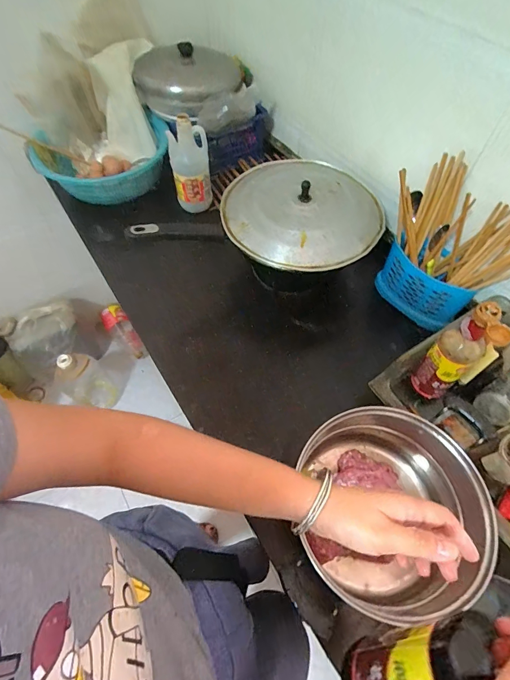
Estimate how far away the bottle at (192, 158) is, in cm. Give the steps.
Edges: (184, 114), (194, 214)
Physical size ≈ 23.6 cm
Size in pixels = √((194 − 184)² + (214 − 114)²) = 100 px
Focal length ≈ 350 px
Depth = focal length × physical size ÷ size in pixels = 350 × 23.6 ÷ 100 = 82.6 cm
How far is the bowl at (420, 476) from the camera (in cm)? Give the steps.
Edges: (397, 408), (397, 627)
Physical size ≈ 31.7 cm
Size in pixels = 627 − 408 = 219 px
Depth = focal length × physical size ÷ size in pixels = 350 × 31.7 ÷ 219 = 50.7 cm
